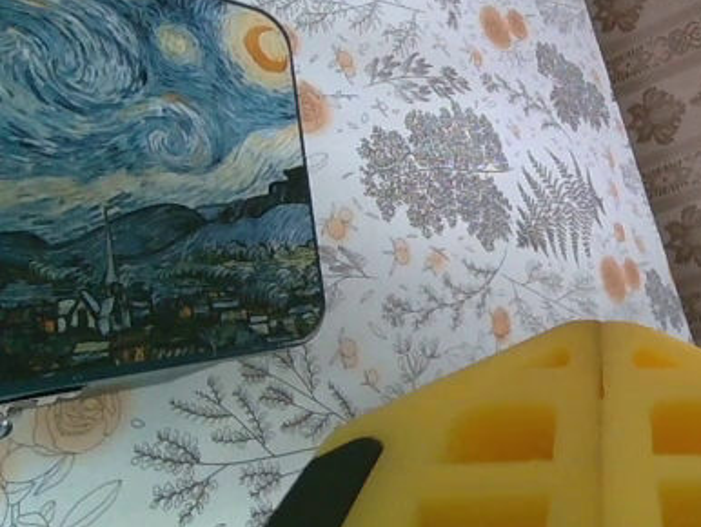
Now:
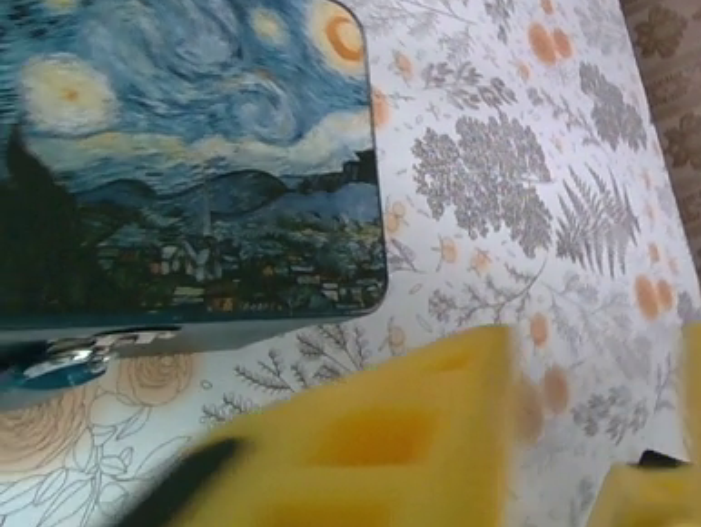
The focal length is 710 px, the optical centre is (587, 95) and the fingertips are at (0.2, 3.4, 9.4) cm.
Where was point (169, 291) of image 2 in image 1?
[68, 349]
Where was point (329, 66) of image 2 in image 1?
[250, 80]
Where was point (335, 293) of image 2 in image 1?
[264, 326]
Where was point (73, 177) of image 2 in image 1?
out of view
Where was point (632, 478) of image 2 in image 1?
out of view
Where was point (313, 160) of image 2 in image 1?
[234, 185]
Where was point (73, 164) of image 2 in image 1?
out of view
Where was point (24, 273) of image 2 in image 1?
out of view
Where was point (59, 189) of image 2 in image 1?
out of view
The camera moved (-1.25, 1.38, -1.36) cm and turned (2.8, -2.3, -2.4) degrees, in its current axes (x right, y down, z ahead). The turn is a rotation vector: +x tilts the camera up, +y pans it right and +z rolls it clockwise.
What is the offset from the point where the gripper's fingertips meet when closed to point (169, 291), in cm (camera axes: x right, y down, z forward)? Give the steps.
In image 1: (68, 349)
Lens distortion: small
With the camera's turn undone = (68, 349) rotated by (-2.8, 2.3, 2.4) degrees = (91, 360)
Shift in x = 91 - 169 = -78 px
Pixels from centre = 91 - 587 = -496 px
Depth = (focal length · move right - pixels from centre · move ahead) / shift = (710 · (-1.25) - (-496) · (-1.36)) / (-78) = (-887.5 - 674.56) / (-78) = -1562.06 / (-78) = 20.0 cm
Right of the camera = (x - centre x) · depth / focal length = (169 - 587) · 20.0 / 710 = -11.8 cm
Down from the camera = (y - centre y) · depth / focal length = (291 - 95) · 20.0 / 710 = 5.5 cm
Offset = (right, down, depth) - fingertips = (-11.8, 5.5, 20.0) - (0.2, 3.4, 9.4) = (-12.0, 2.1, 10.6) cm
Is that point where the fingertips would close? no
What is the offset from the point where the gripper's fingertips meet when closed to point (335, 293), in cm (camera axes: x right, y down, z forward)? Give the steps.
In image 1: (264, 326)
Lens distortion: small
With the camera's turn undone = (264, 326) rotated by (-2.8, 2.3, 2.4) degrees = (283, 347)
Shift in y = 347 - 293 = 54 px
Pixels from centre = 347 - 95 = 252 px
Depth = (focal length · move down - pixels from centre · move ahead) / shift = (710 · 1.38 - 252 · (-1.36)) / 54 = (979.8 - (-342.72)) / 54 = 1322.52 / 54 = 24.5 cm
Right of the camera = (x - centre x) · depth / focal length = (335 - 587) · 24.5 / 710 = -8.7 cm
Down from the camera = (y - centre y) · depth / focal length = (293 - 95) · 24.5 / 710 = 6.8 cm
Offset = (right, down, depth) - fingertips = (-8.7, 6.8, 24.5) - (0.2, 3.4, 9.4) = (-8.9, 3.4, 15.1) cm
Is that point where the fingertips would close? no
